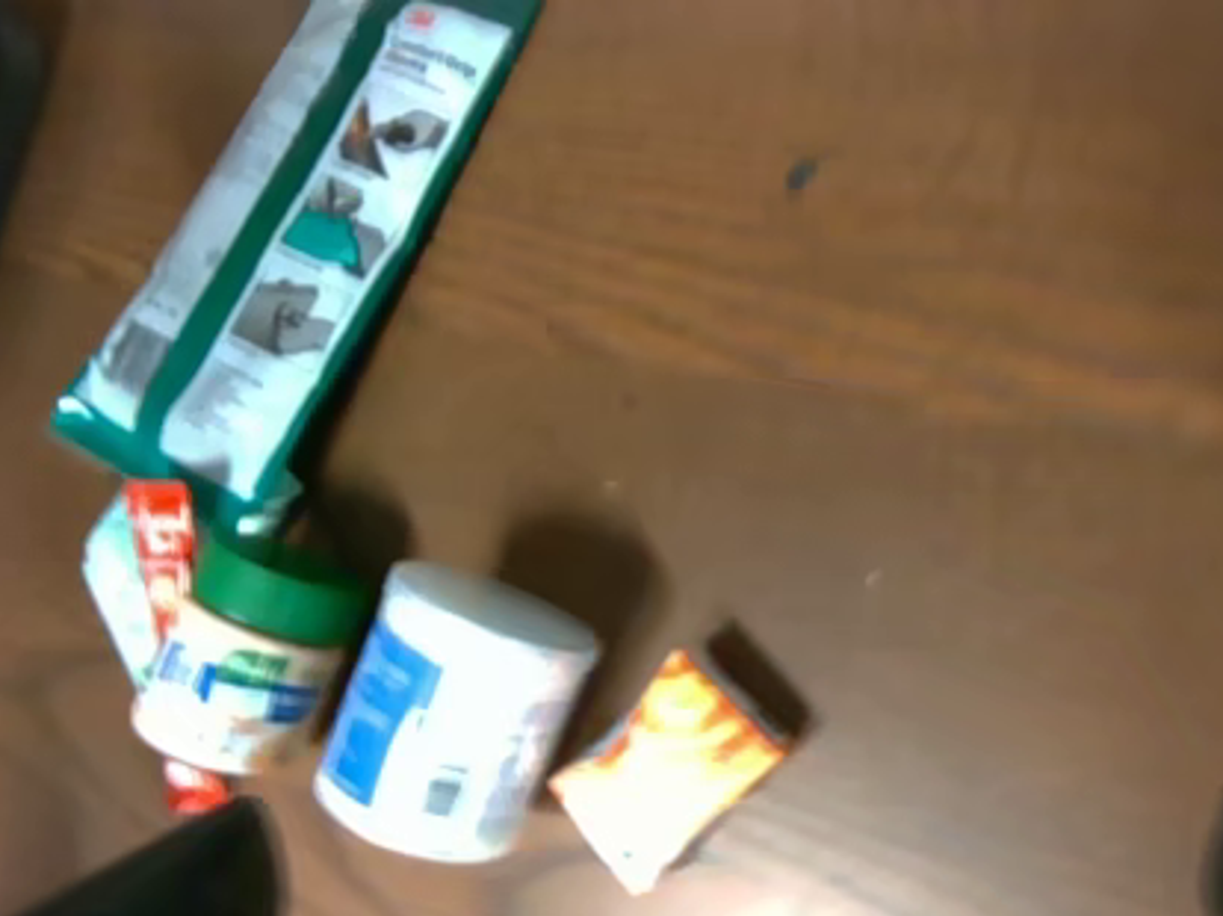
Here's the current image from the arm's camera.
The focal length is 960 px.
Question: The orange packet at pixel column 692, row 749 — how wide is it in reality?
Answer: About 4.5 cm

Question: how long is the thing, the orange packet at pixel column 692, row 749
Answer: About 7.3 cm

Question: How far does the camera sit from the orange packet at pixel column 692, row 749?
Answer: About 32.7 cm

